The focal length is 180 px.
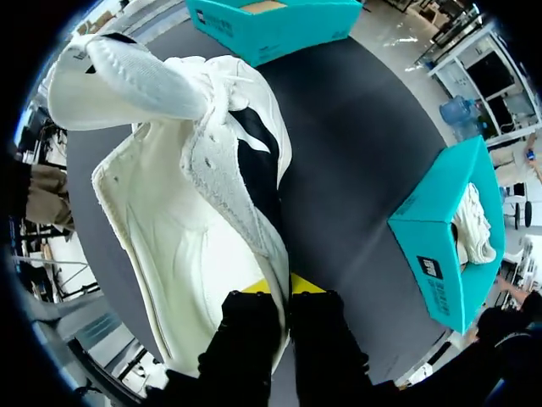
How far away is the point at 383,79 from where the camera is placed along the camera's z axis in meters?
0.303

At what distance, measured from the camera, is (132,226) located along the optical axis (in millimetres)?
145

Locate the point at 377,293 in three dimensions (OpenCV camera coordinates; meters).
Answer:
(0.183, 0.168, 0.289)

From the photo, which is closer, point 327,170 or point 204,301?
point 204,301

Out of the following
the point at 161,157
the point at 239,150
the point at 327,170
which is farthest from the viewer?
the point at 327,170

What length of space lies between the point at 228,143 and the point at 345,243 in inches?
10.27

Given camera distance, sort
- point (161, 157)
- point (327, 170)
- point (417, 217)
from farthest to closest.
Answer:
point (327, 170), point (417, 217), point (161, 157)

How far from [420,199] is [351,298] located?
0.220m

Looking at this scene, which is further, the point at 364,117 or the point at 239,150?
the point at 364,117

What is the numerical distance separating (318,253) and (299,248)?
0.032m

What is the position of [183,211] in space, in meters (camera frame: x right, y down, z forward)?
(-0.105, 0.003, 0.164)

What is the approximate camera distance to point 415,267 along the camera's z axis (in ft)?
0.900

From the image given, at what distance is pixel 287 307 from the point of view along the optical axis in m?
0.083

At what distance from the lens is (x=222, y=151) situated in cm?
7.4

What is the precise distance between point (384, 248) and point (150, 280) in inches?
14.54

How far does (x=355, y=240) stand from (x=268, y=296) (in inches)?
9.47

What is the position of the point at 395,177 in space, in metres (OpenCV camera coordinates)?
(0.217, -0.060, 0.295)

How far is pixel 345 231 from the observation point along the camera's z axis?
28.5cm

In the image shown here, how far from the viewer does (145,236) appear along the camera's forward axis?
155mm

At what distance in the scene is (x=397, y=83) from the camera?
1.005ft

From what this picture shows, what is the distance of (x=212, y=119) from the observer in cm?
7.4

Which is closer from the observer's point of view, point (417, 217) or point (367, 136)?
point (417, 217)

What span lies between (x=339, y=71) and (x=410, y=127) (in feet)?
0.671
